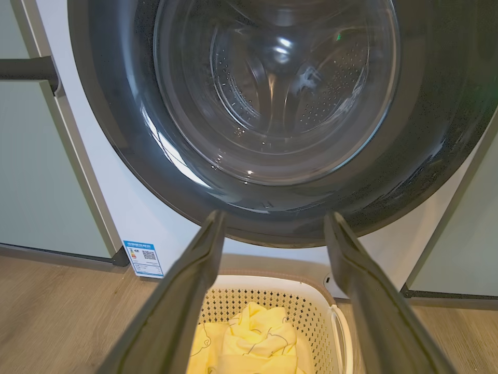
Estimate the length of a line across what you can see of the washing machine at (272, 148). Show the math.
True span ≈ 57.2 cm
Edge pixels: (78, 148), (473, 148)
Apparent span = 473 − 78 = 395 px
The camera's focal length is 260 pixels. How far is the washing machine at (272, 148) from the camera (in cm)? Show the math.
Distance from the camera = focal length × true span / apparent span = 260 × 57.2 / 395 = 37.7 cm
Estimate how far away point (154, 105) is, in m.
0.351
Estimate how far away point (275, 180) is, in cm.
39.1
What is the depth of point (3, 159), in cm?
42.8
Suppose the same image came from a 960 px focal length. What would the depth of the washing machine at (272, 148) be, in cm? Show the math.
Distance from the camera = focal length × true span / apparent span = 960 × 57.2 / 395 = 139.0 cm
